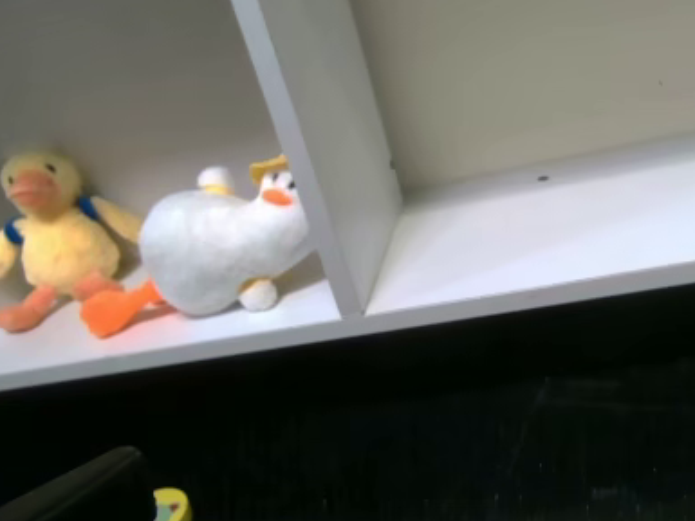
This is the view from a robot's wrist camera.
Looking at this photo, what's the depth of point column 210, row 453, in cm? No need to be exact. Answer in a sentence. The estimated depth of point column 210, row 453 from the camera is 40 cm.
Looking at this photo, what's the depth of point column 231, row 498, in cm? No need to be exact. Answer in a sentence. The estimated depth of point column 231, row 498 from the camera is 36 cm.
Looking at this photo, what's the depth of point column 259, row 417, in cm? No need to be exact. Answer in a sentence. The estimated depth of point column 259, row 417 from the camera is 42 cm.
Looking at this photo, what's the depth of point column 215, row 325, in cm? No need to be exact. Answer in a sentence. The estimated depth of point column 215, row 325 from the camera is 37 cm.
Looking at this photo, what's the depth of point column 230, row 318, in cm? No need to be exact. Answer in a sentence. The estimated depth of point column 230, row 318 from the camera is 37 cm.
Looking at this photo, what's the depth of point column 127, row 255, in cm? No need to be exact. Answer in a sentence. The estimated depth of point column 127, row 255 from the camera is 50 cm.
